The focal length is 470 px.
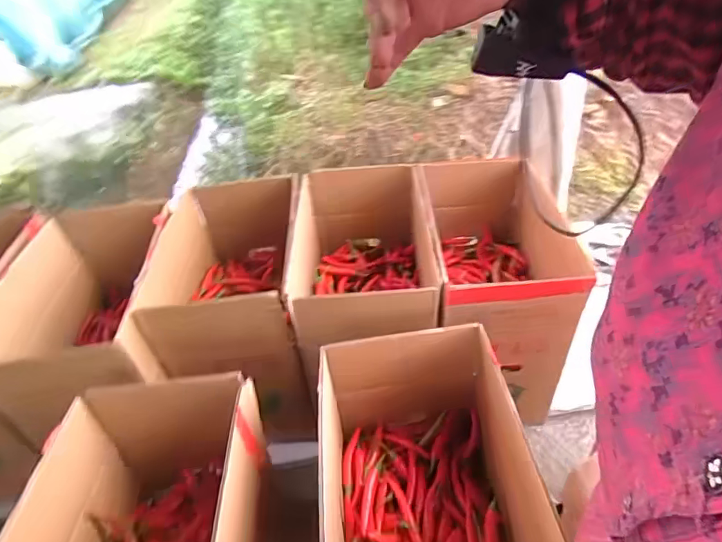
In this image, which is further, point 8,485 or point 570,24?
point 8,485

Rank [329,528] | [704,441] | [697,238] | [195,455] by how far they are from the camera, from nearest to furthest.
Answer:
[704,441] < [697,238] < [329,528] < [195,455]

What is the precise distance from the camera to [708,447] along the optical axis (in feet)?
0.62

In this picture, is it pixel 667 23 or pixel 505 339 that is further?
pixel 505 339

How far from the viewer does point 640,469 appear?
0.23m

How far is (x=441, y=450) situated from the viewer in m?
0.94

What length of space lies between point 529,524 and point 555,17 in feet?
2.37

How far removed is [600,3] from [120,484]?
1.03m

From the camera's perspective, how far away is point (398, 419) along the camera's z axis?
3.434 feet

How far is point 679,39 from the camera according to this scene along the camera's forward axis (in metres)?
0.33

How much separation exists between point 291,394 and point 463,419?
0.47m

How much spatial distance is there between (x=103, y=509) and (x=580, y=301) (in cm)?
101.2

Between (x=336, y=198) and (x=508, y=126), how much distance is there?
686 millimetres

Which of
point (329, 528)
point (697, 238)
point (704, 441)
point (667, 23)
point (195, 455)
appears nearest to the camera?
point (704, 441)

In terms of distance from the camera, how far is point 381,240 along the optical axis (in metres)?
1.49

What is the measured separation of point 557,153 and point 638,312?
127.7cm

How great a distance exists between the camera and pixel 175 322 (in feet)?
3.01

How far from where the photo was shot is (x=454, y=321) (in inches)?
38.28

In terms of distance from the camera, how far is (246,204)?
1332 millimetres

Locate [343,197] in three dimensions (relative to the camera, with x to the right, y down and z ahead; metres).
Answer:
(-0.050, -0.211, 1.344)

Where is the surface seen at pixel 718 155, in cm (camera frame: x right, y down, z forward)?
(17.1, -5.5, 22.6)

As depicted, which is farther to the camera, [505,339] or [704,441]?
[505,339]

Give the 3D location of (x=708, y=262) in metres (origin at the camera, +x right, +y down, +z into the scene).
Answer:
(0.158, -0.004, 0.215)
